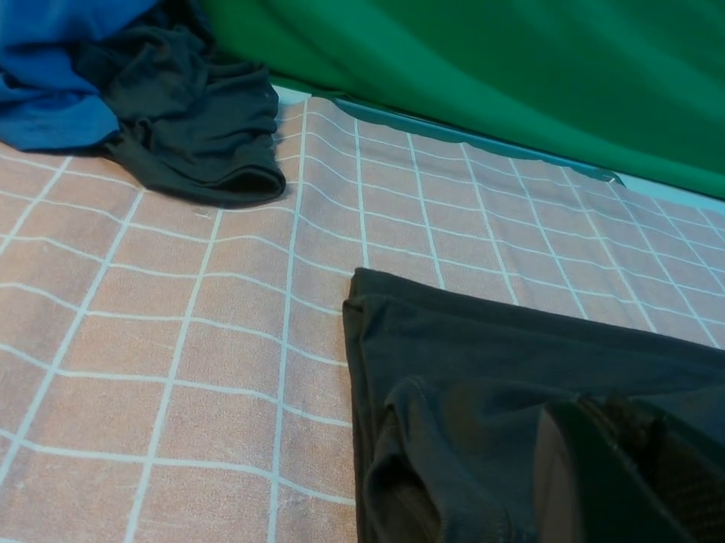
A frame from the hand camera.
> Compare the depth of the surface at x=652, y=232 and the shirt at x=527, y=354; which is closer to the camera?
The shirt at x=527, y=354 is closer to the camera.
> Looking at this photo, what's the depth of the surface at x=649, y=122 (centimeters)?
Somewhere near 66 cm.
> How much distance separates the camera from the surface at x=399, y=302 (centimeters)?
About 38 cm.
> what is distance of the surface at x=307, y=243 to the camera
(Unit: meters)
0.41 m, roughly.
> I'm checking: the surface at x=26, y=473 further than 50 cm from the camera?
No.
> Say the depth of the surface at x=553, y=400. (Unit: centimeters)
The surface at x=553, y=400 sits about 35 cm away.
